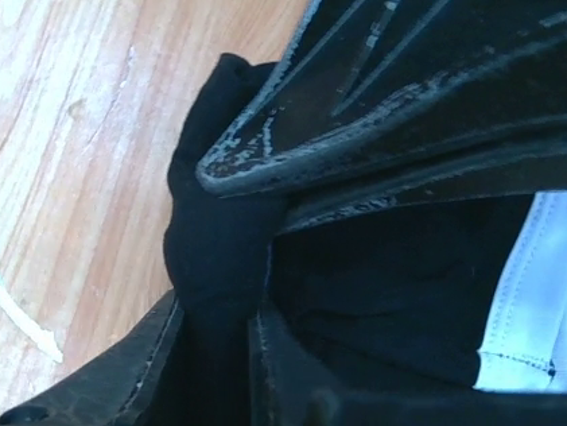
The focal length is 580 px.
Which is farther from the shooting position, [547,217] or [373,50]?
[547,217]

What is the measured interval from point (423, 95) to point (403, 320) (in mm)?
84

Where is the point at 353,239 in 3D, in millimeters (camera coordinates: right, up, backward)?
(20, -8, -166)

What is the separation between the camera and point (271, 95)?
0.433ft

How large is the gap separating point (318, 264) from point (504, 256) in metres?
0.05

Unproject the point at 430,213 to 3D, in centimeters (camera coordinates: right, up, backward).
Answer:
(4.2, 0.0, -16.9)

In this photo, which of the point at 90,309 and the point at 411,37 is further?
the point at 90,309

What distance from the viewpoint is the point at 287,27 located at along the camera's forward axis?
0.597 ft

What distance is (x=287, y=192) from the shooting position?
127 millimetres

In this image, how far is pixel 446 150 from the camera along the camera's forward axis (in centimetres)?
10.7

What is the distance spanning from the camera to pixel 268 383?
0.283 feet

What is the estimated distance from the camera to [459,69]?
9.2cm

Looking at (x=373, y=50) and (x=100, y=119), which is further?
(x=100, y=119)

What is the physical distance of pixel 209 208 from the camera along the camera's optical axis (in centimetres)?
13.0

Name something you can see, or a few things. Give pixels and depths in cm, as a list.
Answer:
- pale scrap (24, 317): 15.7 cm

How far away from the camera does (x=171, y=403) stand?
100 mm

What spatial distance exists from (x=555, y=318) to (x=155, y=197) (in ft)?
0.39
